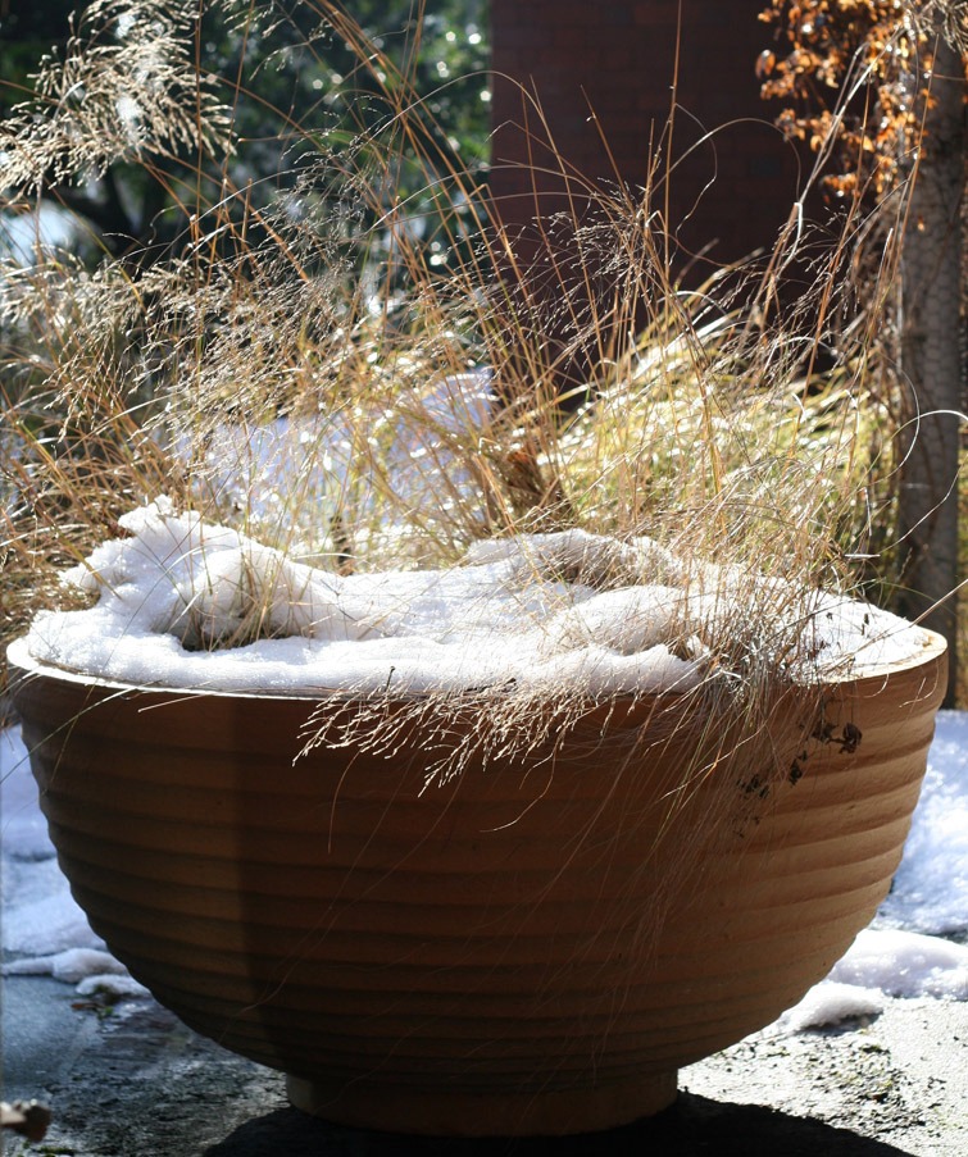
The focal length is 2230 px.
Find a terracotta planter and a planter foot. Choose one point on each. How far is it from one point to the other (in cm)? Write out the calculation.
Terracotta planter: at (471, 893), depth ≈ 169.6 cm
Planter foot: at (482, 1108), depth ≈ 182.6 cm
Difference in the image plane ≈ 19.4 cm
Depth difference = 182.6 - 169.6 = 13.0 cm
Distance = sqrt(difference in the image plane^2 + depth difference^2) = sqrt(19.4^2 + 13.0^2) = 23.4 cm
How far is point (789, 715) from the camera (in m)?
1.696
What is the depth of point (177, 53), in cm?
228.0
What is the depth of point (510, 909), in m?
1.698
